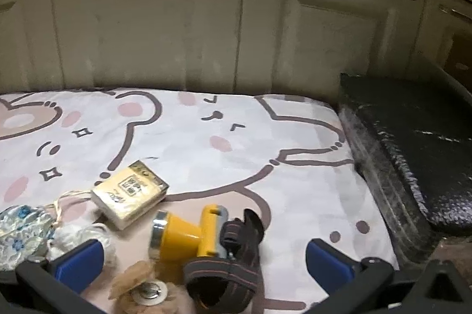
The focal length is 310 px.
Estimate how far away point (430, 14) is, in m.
0.436
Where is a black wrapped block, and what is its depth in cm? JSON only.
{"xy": [432, 159], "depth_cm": 33.0}
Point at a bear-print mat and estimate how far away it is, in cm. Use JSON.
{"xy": [243, 134], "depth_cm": 48.3}
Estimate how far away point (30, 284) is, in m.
0.068
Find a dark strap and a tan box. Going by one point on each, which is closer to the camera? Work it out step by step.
Dark strap: at (221, 276), depth ≈ 23.3 cm
Tan box: at (130, 192), depth ≈ 33.6 cm
Depths: 23.3 < 33.6
Closer: dark strap
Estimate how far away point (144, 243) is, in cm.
31.9
